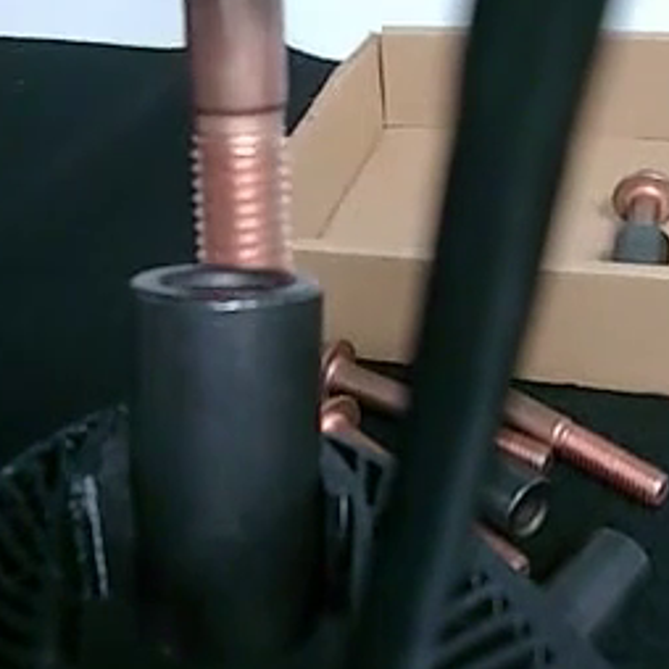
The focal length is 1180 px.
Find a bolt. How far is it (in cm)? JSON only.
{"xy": [643, 198], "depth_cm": 36.1}
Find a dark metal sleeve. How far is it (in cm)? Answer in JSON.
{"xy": [230, 514], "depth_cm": 10.7}
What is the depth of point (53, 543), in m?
0.104
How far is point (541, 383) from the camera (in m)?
0.320
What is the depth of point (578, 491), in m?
0.287
